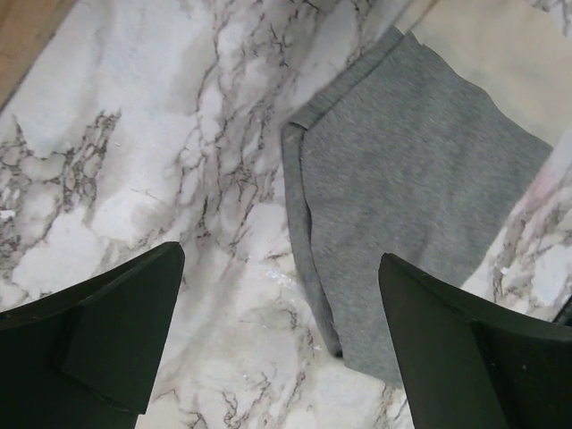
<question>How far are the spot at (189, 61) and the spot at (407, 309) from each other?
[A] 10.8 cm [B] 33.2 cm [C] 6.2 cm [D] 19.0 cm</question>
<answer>D</answer>
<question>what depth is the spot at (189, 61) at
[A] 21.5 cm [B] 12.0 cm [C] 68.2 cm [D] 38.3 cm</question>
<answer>A</answer>
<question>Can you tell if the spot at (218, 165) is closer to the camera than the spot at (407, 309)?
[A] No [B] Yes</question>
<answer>A</answer>
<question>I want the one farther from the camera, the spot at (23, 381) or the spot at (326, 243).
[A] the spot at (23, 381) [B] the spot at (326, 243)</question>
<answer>B</answer>
